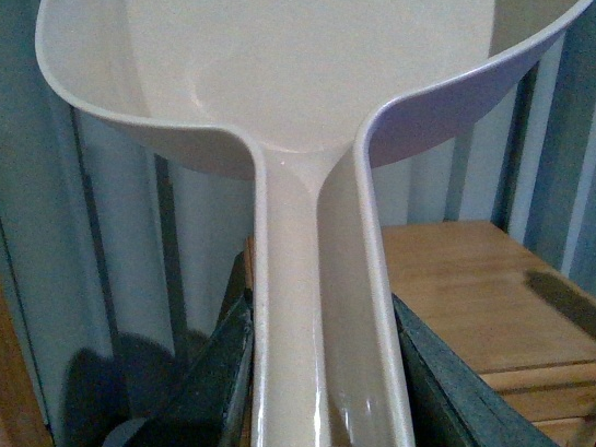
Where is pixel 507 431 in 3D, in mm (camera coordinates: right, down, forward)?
(30, 30, 64)

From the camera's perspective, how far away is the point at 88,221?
0.792 m

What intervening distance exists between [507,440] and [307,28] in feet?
0.616

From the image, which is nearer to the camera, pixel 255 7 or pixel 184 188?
pixel 255 7

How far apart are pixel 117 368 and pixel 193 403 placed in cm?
97.5

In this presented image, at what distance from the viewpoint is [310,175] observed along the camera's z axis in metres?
0.120

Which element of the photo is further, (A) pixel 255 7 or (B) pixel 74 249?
(B) pixel 74 249

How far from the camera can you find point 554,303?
64.0 cm

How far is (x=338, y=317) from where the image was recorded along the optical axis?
9.3 cm

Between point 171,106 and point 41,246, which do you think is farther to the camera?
point 41,246

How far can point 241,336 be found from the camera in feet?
0.261

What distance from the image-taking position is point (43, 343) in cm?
79.7

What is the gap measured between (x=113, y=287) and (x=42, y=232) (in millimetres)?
159

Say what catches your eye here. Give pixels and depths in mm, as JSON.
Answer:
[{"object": "pinkish-beige dustpan", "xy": [302, 44], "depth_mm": 201}, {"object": "wooden nightstand", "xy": [476, 294], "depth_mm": 663}]

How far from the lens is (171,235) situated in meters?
0.792

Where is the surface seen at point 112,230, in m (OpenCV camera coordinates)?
(-0.329, 0.012, 0.756)

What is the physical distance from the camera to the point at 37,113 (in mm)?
668

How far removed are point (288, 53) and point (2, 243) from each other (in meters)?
0.709
